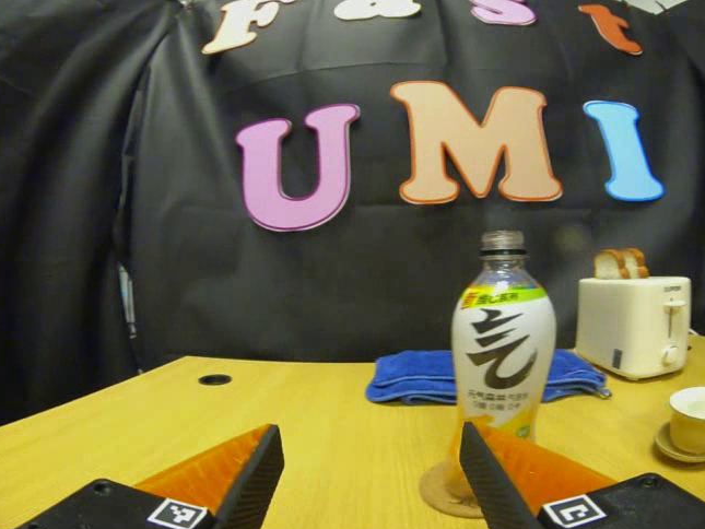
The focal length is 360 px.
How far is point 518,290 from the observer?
0.19 m

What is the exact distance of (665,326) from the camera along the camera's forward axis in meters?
0.37

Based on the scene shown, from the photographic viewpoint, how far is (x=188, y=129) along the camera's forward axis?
0.88 meters

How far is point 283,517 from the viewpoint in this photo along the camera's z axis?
7.02 inches

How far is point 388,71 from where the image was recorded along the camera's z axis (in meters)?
0.79

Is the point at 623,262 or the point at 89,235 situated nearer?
the point at 623,262

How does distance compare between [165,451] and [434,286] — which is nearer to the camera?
[165,451]

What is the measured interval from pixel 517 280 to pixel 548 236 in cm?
63.5

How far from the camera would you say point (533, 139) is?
2.370 feet

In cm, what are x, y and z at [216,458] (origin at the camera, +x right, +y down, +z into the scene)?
(-5.1, 8.0, 10.4)

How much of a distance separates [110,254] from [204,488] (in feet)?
3.12

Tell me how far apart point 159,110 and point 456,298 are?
1.04 m

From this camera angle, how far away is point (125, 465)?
0.708ft

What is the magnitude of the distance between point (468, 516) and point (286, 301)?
71.1cm

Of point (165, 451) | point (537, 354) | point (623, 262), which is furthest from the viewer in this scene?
point (623, 262)

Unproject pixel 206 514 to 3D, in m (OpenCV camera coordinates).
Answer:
(-0.040, 0.073, 0.063)

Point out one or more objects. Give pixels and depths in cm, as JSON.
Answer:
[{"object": "coaster", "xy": [445, 495], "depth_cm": 19.3}]

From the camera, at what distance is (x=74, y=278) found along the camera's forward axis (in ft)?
2.21
